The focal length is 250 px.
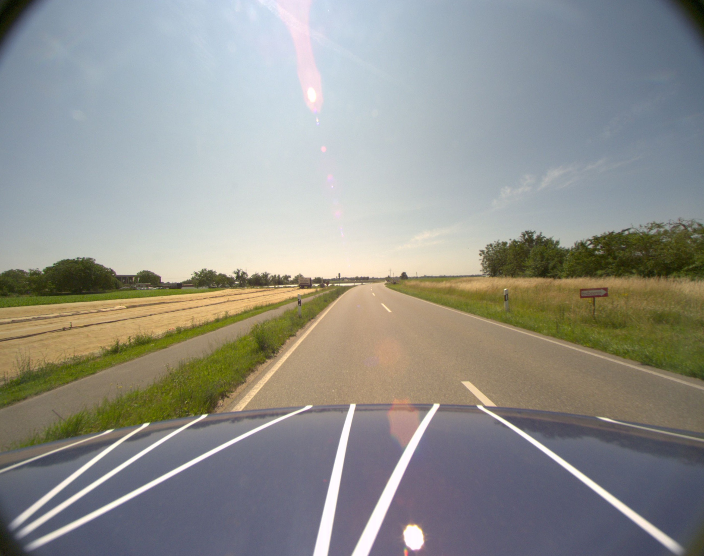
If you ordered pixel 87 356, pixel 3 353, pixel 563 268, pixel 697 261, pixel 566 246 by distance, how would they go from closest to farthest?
pixel 87 356
pixel 3 353
pixel 697 261
pixel 563 268
pixel 566 246

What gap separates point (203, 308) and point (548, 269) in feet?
136

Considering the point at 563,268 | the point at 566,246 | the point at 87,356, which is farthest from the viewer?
the point at 566,246

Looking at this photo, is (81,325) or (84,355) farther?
(81,325)

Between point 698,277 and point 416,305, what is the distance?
15.2m

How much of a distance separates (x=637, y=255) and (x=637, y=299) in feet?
40.9

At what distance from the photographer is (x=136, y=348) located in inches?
340

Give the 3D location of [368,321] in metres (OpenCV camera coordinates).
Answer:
(0.59, 1.58, 9.60)

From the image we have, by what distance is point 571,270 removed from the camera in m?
25.5

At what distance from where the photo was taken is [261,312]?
17475 millimetres

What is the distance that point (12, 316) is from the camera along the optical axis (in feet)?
83.3

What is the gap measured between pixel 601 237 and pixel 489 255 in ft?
98.1

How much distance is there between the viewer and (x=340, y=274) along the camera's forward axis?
69003 mm

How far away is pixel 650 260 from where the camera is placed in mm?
17185

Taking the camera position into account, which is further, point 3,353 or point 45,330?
point 45,330

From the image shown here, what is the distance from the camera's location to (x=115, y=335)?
40.5ft

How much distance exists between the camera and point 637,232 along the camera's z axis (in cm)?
1876

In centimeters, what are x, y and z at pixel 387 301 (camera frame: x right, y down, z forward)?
(240, 149, 1752)

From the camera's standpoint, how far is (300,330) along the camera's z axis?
800 cm

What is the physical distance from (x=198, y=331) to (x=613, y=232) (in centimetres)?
3190

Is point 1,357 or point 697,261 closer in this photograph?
point 1,357

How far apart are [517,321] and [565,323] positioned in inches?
54.4

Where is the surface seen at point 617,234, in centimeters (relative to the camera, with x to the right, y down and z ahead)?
(2260, -394, 2114)
